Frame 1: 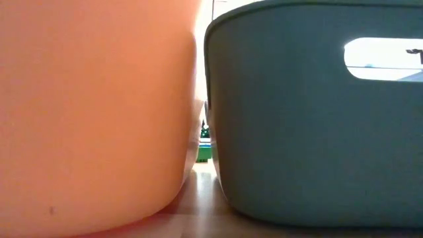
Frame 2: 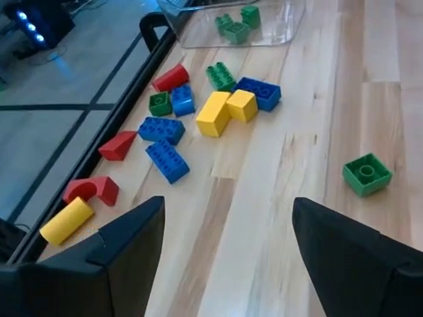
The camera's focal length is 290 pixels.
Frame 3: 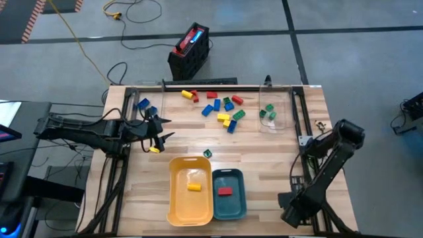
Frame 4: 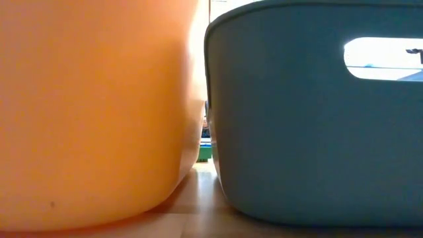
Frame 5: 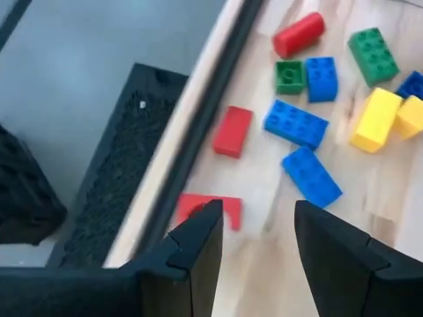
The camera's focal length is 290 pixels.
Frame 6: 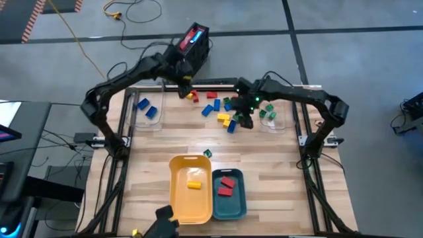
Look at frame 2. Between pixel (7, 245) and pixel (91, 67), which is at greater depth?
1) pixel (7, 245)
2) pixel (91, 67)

2)

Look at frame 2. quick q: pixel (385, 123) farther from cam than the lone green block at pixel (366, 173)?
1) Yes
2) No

1)

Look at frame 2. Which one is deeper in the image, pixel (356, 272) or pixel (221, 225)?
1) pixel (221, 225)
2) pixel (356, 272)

1)

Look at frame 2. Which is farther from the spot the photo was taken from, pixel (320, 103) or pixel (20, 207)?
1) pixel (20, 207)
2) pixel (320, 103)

1)

